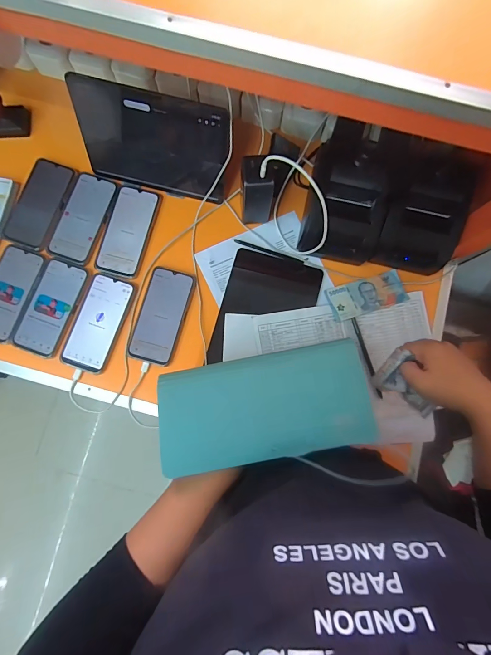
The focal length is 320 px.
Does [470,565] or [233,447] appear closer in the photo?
[470,565]

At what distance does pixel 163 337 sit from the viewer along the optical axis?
0.572 m

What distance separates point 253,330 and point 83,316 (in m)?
0.303

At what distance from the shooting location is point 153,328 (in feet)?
1.885

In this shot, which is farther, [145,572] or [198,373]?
[198,373]

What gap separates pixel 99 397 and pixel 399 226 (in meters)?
0.592

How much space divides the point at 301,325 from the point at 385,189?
26.1cm

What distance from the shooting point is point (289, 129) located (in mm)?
641

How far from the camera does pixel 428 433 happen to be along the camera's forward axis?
0.568 metres

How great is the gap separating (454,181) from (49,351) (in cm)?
73.9

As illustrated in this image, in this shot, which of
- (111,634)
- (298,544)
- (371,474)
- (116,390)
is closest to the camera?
(298,544)

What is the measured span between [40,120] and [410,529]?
853 mm

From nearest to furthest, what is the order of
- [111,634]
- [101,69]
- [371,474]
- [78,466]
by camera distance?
[111,634], [371,474], [101,69], [78,466]

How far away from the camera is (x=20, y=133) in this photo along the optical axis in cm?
62.0

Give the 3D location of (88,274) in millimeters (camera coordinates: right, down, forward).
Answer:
(-284, -96, 583)

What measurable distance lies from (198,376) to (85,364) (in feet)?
0.793

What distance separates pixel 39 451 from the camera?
5.024ft

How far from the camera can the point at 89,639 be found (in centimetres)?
30.9

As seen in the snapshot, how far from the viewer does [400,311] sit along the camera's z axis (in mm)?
592

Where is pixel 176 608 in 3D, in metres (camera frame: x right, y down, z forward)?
(-0.047, 0.192, 0.219)

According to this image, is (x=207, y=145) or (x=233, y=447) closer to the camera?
(x=233, y=447)

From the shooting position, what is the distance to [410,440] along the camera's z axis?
55.8cm

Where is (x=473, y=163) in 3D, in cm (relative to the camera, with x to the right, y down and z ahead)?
(36.3, -26.1, 51.9)
